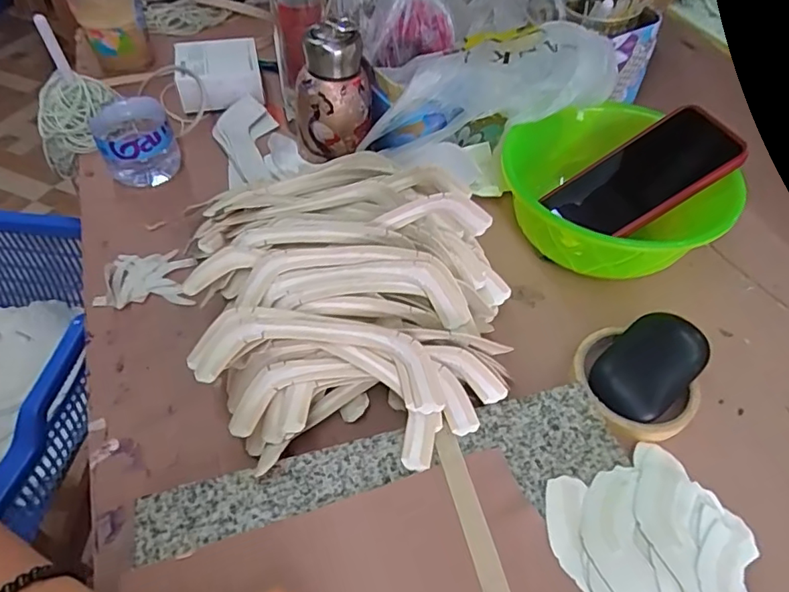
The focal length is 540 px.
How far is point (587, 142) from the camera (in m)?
0.419
